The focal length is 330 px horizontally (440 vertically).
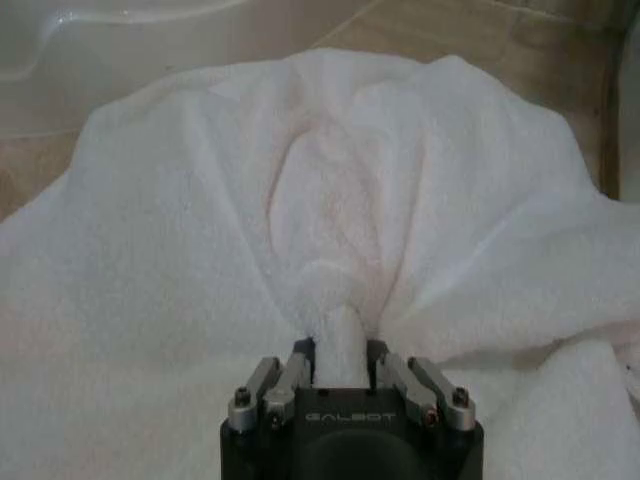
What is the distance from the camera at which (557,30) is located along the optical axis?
1.893ft

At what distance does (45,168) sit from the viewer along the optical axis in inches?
13.86
